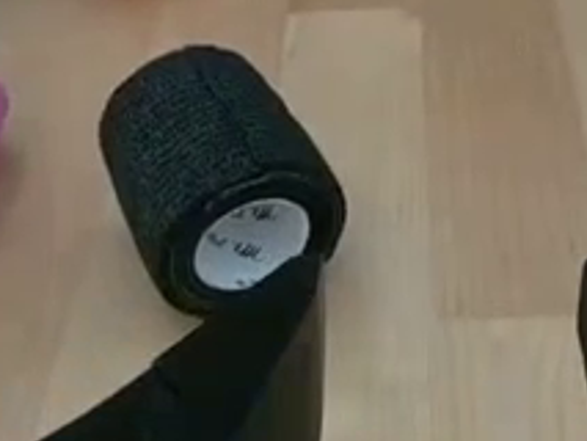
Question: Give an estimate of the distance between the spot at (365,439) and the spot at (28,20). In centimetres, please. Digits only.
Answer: 22.5

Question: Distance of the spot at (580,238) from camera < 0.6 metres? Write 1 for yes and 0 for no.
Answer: 1

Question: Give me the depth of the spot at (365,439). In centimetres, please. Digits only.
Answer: 22.2

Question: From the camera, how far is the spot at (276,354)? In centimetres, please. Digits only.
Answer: 7.9

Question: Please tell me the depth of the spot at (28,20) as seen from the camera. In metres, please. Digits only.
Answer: 0.356

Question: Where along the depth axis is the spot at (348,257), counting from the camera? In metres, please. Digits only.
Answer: 0.257

